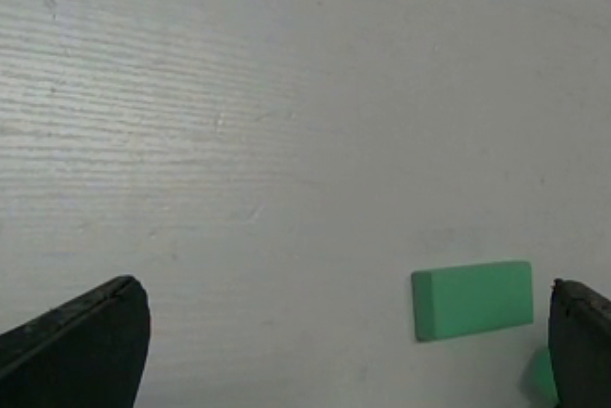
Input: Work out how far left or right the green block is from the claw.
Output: Just about 51 millimeters to the right.
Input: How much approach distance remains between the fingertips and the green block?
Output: I'd say 98 millimeters.
